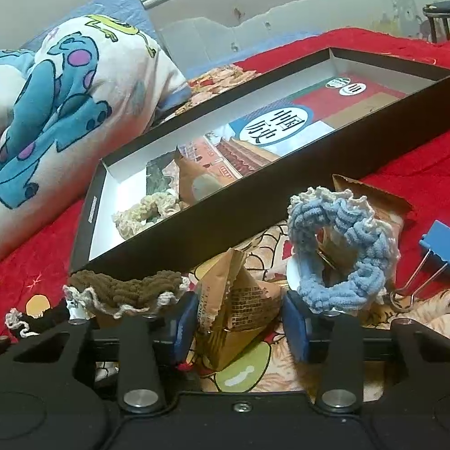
If a divider is placed between the blue binder clip and the brown triangular paper-wrapped packet seen at [237, 306], on which side of it in the image does the brown triangular paper-wrapped packet seen at [237, 306] end up, left or right? Answer: left
To grab the blue binder clip, should the gripper move toward the left or right side of the image? Answer: right
